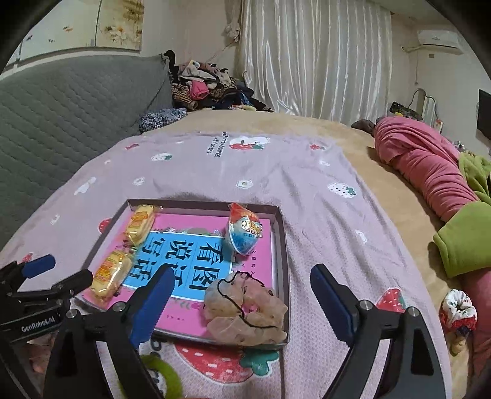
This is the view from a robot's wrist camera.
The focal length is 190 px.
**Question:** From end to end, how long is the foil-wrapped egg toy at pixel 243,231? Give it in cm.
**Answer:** Looks like 6.8 cm.

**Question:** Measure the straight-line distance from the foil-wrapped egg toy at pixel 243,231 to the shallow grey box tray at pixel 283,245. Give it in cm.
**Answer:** It comes to 6.2 cm.

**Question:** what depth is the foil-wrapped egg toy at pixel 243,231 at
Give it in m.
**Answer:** Depth: 0.259 m.

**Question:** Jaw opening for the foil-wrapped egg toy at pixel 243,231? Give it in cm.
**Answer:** roughly 4.7 cm

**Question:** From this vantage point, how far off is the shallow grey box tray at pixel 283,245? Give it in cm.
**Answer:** Around 26.6 cm.

